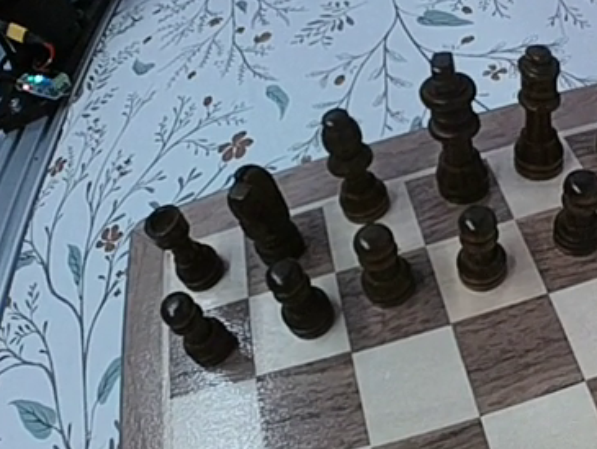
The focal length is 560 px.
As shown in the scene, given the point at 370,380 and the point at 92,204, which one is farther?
the point at 92,204

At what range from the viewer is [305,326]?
0.545ft

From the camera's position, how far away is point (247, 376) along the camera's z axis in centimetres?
16.7

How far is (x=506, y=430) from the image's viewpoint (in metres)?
0.13

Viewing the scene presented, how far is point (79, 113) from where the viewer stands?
1.176 ft

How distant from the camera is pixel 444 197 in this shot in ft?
0.61

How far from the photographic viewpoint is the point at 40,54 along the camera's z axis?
1.339 feet

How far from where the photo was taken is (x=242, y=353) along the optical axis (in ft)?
0.57

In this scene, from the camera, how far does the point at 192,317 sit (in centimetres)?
16.2

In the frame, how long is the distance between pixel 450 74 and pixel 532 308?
0.07 m

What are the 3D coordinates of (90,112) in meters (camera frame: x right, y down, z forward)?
(-0.140, -0.075, 0.353)

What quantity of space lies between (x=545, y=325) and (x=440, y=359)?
3.2cm

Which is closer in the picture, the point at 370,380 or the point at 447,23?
the point at 370,380

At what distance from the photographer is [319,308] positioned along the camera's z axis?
165 mm

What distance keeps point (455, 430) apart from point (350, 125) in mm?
92

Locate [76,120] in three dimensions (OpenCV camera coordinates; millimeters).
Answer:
(-151, -71, 355)

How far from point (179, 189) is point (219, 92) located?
7.2 cm

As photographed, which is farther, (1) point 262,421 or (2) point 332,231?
(2) point 332,231

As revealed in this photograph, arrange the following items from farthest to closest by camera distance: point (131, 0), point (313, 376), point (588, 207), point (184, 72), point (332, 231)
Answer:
point (131, 0), point (184, 72), point (332, 231), point (313, 376), point (588, 207)

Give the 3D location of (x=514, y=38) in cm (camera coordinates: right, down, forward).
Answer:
(11.0, -9.9, 26.7)

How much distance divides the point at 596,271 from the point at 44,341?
232mm

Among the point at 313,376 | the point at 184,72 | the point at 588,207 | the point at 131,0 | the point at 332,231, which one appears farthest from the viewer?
the point at 131,0

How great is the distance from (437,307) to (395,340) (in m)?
0.02
